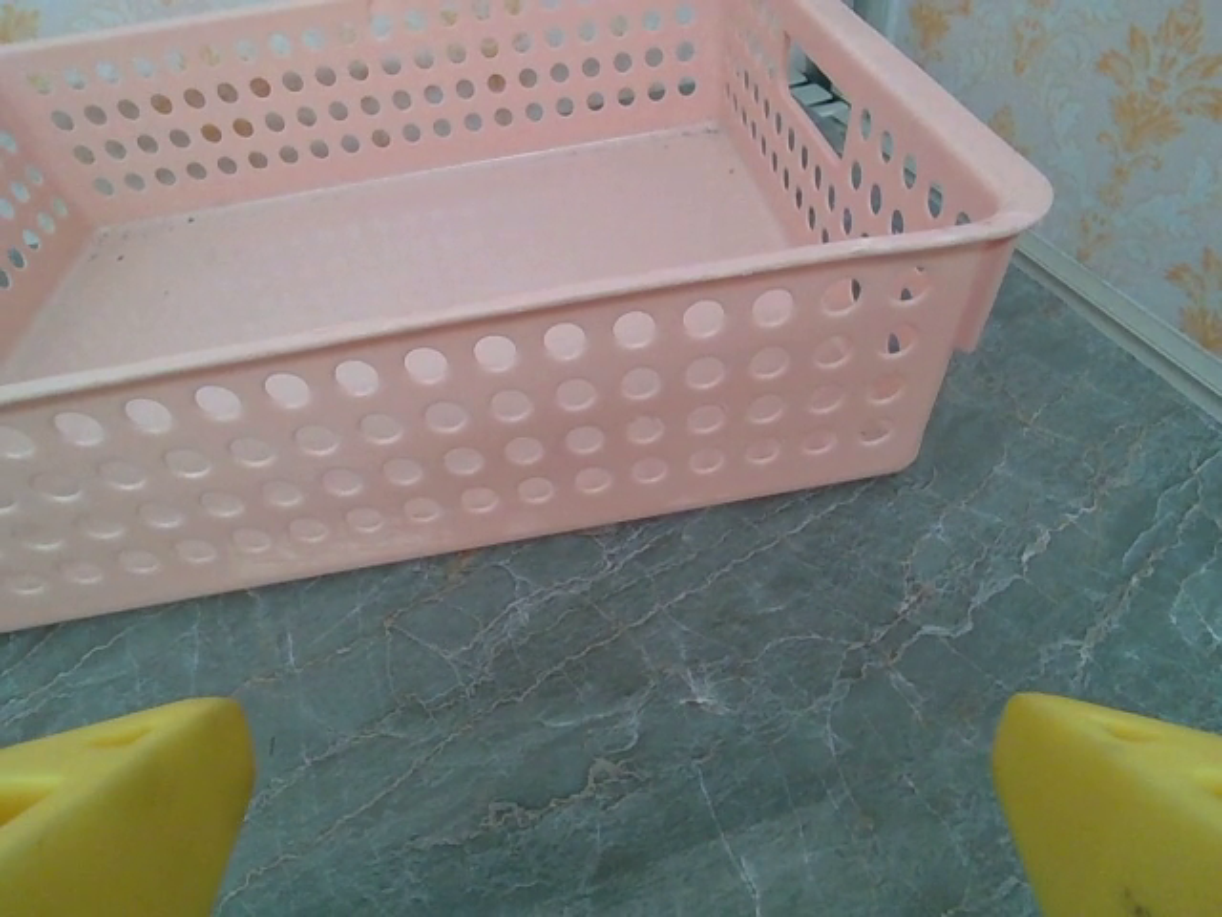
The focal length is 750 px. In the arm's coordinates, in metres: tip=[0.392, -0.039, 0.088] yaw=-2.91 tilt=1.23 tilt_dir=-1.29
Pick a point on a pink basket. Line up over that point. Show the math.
Pink basket: at (478, 459)
Spot straight below the gripper: (669, 891)
Offset right in the picture: about -0.039 m
Offset up in the picture: about 0.083 m
Picture right, in the arm's axes = (cos(yaw), sin(yaw)) = (cos(-2.91), sin(-2.91)) = (-0.973, -0.230)
Picture up, in the arm's axes = (-sin(yaw), cos(yaw)) = (0.230, -0.973)
Move = offset right * picture right + offset up * picture up = -0.039 * (-0.973, -0.230) + 0.083 * (0.230, -0.973) = (0.057, -0.072) m
New position = tip + move = (0.392, -0.039) + (0.057, -0.072) = (0.449, -0.111) m
Distance to move = sqrt(0.057^2 + (-0.072)^2) = 0.092 m
Lined up to begin with (within 0.02 m)? 0.092 >= 0.02, so no
